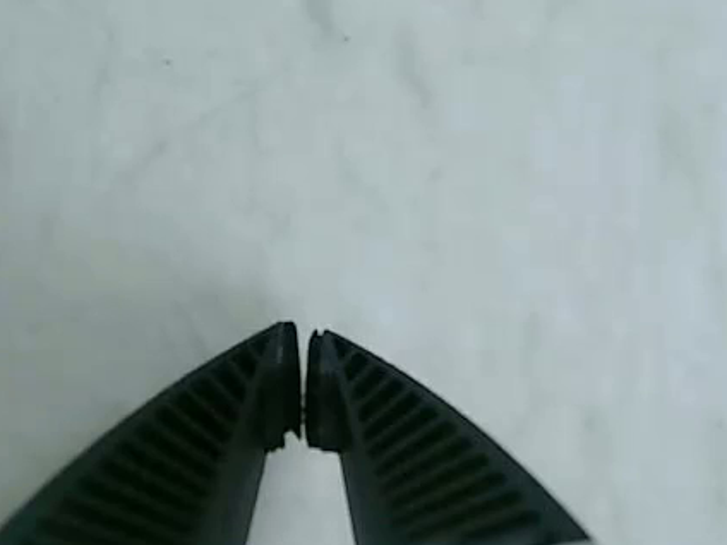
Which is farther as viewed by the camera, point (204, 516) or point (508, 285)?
point (508, 285)

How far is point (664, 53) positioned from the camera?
13.5 cm

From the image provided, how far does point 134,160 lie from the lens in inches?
4.97

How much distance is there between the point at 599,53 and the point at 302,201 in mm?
58

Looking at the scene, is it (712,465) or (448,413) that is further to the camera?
(712,465)

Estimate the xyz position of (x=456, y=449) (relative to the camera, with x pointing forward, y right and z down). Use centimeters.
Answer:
(9.7, 1.2, 2.2)

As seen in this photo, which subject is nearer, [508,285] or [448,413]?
[448,413]

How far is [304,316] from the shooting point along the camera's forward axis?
0.129 metres

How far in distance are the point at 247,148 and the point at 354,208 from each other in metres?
0.020

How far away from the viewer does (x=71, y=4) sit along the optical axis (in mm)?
125

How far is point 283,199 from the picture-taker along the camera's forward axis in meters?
0.129

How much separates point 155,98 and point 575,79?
0.072 metres

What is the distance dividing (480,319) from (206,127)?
56mm

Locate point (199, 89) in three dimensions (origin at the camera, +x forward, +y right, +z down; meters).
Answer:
(0.127, -0.027, -0.030)

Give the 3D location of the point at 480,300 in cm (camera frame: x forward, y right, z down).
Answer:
(13.2, 2.0, 0.5)

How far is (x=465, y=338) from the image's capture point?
0.132m

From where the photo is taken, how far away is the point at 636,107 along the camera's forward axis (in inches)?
5.29

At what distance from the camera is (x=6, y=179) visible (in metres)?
0.124

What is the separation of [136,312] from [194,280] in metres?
0.011

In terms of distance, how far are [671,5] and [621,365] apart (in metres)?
0.064

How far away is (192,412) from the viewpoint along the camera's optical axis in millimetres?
105
